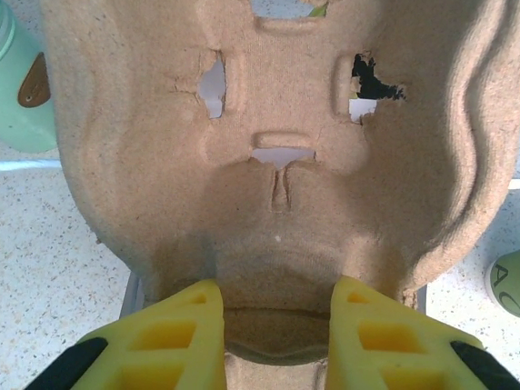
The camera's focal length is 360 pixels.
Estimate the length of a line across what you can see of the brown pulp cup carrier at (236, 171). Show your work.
Physical size ≈ 9.9 cm
Endpoints: (65, 171), (512, 171)
Size in pixels = 512 - 65 = 447 px
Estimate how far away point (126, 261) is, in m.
0.089
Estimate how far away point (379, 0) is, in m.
0.094
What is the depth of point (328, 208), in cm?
9.8
